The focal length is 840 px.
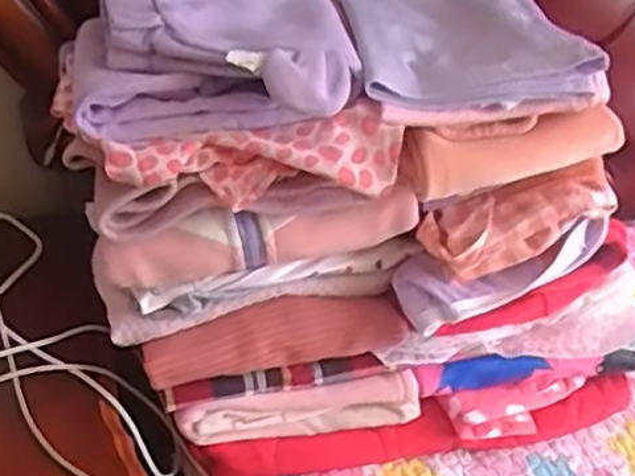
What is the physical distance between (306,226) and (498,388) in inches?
8.71

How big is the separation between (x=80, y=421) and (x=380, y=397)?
0.231 meters

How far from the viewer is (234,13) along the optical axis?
0.603 m

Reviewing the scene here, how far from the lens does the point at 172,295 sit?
0.599 m

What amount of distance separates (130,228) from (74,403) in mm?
143

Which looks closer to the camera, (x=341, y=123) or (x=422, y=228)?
(x=341, y=123)

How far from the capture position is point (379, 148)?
1.798 ft

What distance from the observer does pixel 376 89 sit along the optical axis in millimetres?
547

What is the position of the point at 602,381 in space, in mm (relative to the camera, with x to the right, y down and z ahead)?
(241, 122, 716)

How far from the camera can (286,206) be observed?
572 millimetres

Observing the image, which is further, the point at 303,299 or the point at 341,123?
the point at 303,299

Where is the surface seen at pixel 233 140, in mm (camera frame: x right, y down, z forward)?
(-55, -63, 549)

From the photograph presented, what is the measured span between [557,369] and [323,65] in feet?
1.038

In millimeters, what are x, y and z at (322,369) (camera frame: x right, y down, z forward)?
(3, 102, 639)

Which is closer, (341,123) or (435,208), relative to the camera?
(341,123)

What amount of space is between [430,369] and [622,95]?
15.48 inches

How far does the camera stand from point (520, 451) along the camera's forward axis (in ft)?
2.257

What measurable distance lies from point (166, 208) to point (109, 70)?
0.096m

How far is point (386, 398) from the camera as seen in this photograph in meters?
0.655

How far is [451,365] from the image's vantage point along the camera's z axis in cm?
66.3

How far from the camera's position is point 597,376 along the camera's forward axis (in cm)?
70.9
